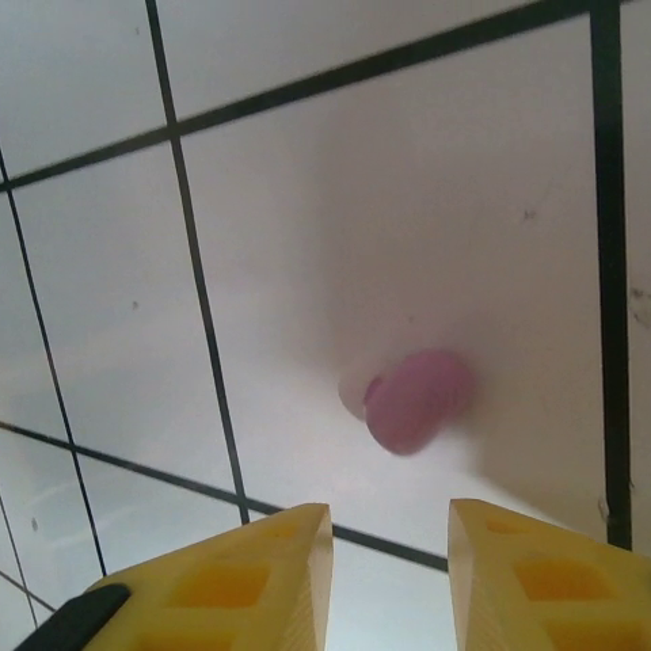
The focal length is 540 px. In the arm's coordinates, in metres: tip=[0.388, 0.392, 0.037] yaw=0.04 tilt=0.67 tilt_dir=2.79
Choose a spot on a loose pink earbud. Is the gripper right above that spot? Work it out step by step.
Loose pink earbud: pixel (412, 398)
Where the gripper would land: (444, 483)
Offset right in the image ≈ 0.000 m
Offset up in the image ≈ 0.021 m
Image right, in the arm's axes = (cos(yaw), sin(yaw)) = (cos(0.04), sin(0.04)) = (0.999, 0.040)
Image up, in the arm's axes = (-sin(yaw), cos(yaw)) = (-0.040, 0.999)
Move = offset right × image right + offset up × image up = 0.000 × (0.999, 0.040) + 0.021 × (-0.040, 0.999) = (-0.001, 0.021) m
New position = tip + move = (0.388, 0.392) + (-0.001, 0.021) = (0.387, 0.413) m
Distance to move = √((-0.001)² + 0.021²) = 0.021 m
Lined up (within 0.02 m)? 0.021 ≥ 0.02, so no
